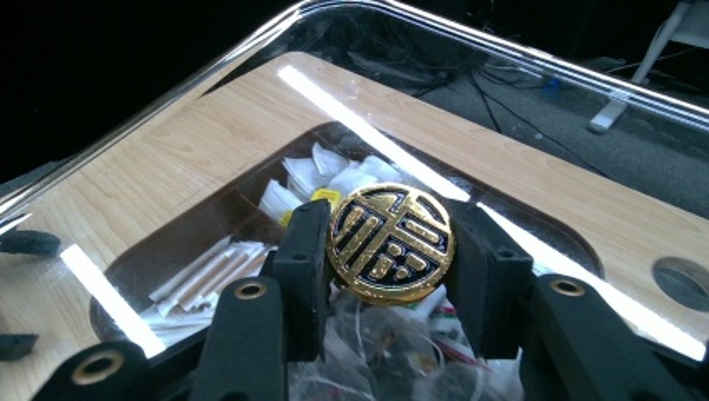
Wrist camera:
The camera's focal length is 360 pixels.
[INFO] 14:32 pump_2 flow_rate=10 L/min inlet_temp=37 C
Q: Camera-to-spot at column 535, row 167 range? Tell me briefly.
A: It's 38.4 centimetres away.
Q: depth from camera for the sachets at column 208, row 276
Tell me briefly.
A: Somewhere near 26.0 centimetres.
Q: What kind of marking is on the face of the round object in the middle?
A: It has a raised design that looks like a stylised written character.
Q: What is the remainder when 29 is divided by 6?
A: 5
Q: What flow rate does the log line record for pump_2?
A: The log line records a flow rate of 10 L/min.
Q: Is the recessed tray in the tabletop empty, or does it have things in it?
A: It has things in it
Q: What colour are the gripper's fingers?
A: The gripper's fingers are black.
